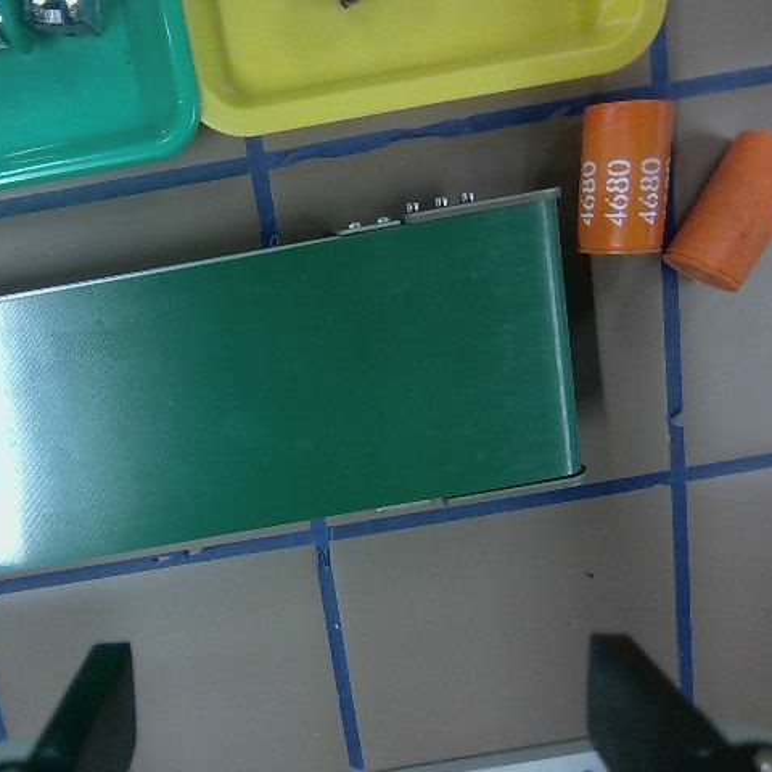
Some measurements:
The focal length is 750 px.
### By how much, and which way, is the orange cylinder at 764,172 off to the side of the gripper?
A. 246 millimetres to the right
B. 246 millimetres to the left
A

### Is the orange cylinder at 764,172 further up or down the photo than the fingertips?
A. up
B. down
A

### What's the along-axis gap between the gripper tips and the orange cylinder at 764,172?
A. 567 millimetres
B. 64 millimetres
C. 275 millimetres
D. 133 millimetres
C

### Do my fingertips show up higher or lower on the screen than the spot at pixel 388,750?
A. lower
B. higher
B

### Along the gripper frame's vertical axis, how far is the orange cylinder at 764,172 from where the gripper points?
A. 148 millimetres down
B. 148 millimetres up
B

